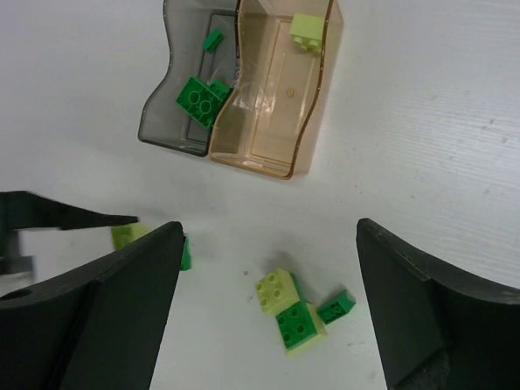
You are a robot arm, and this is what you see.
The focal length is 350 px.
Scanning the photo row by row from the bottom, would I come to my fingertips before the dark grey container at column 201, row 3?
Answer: yes
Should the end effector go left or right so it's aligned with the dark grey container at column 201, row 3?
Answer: left
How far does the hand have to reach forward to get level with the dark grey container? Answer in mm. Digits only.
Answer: 297
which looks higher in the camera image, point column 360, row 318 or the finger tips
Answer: the finger tips
